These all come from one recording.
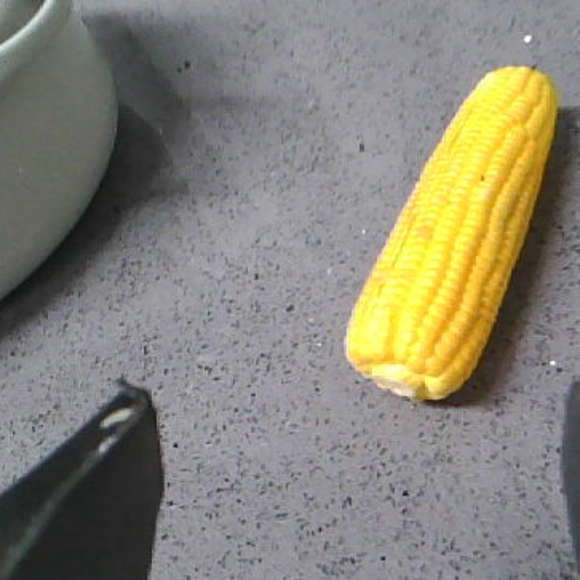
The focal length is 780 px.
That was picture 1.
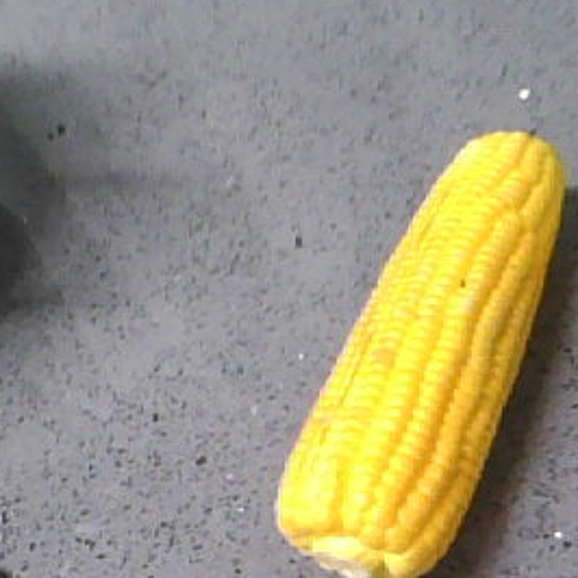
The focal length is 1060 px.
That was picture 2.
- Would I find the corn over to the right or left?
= right
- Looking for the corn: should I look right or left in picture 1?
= right
